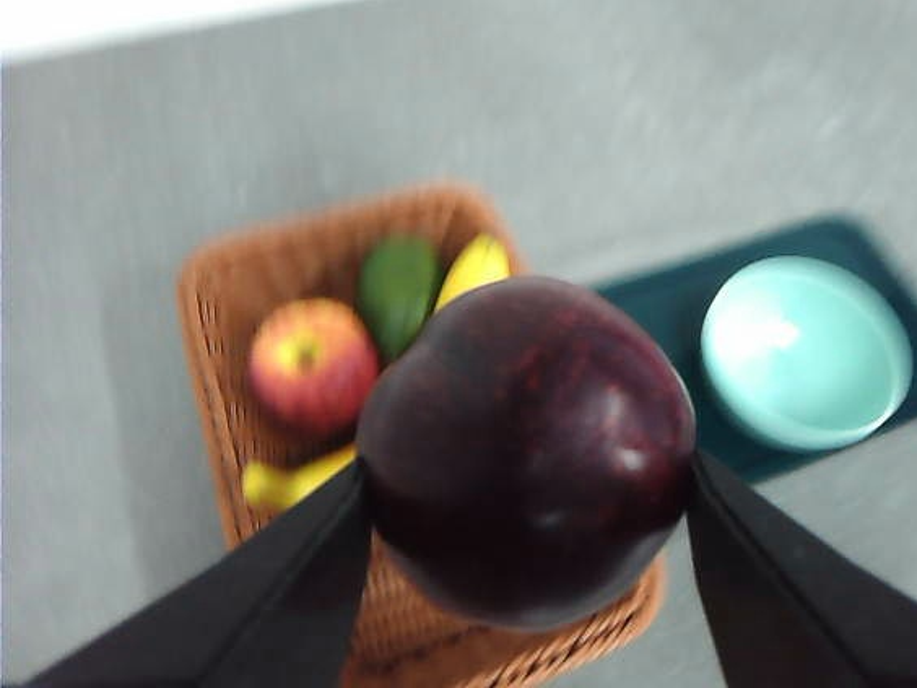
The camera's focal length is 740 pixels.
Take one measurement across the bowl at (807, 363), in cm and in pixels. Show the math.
Actual size: about 12.4 cm
Edges: (747, 267), (860, 437)
Size in the image = sqrt((860 - 747)^2 + (437 - 267)^2) = 204 px
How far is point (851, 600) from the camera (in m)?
0.078
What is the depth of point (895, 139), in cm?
63.2
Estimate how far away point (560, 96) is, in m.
0.623
